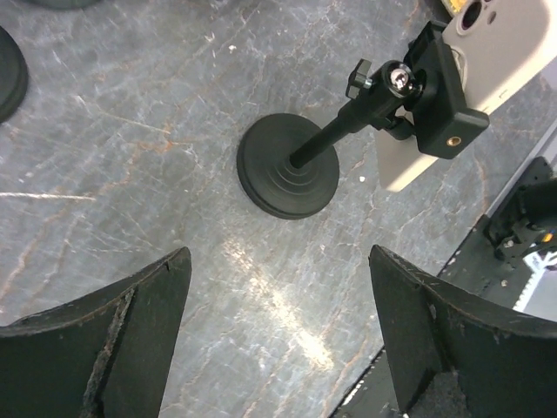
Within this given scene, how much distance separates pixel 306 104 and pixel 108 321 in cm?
34.7

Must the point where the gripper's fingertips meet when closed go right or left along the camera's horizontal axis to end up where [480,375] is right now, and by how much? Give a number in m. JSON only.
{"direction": "right", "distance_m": 0.040}

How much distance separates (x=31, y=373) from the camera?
5.5cm

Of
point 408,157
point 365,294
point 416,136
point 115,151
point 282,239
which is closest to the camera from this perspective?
point 416,136

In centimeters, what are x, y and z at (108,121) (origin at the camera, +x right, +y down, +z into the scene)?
(-15.5, -7.9, 29.9)

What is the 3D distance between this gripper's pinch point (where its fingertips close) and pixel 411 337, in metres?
0.066

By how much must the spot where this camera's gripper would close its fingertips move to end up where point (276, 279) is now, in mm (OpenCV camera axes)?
(-5, 48, 182)

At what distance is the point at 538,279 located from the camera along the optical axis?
0.480m

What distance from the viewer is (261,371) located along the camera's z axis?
308 millimetres

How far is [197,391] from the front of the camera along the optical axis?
284 mm

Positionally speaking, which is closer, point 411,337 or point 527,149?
point 411,337

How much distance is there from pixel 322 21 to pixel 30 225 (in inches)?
15.03

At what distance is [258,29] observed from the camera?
15.02 inches

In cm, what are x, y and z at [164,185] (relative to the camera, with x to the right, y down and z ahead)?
(-10.7, -2.2, 30.8)

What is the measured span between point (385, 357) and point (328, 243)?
13.5cm

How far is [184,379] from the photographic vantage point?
0.927ft

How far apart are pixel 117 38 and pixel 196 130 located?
111mm

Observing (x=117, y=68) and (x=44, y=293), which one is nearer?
(x=44, y=293)

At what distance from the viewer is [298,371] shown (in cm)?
32.1

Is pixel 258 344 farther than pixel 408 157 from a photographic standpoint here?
Yes

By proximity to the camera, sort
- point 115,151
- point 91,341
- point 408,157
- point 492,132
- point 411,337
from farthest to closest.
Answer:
1. point 492,132
2. point 115,151
3. point 408,157
4. point 411,337
5. point 91,341

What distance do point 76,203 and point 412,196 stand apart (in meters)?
0.358

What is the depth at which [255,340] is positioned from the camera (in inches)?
12.27

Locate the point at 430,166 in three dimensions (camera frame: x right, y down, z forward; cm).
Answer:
(19.2, -5.7, 44.4)

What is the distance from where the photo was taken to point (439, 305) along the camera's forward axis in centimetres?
8.4

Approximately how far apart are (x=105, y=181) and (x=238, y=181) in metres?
0.117

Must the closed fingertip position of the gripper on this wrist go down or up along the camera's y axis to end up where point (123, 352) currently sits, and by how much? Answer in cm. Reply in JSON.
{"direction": "down", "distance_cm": 1.7}
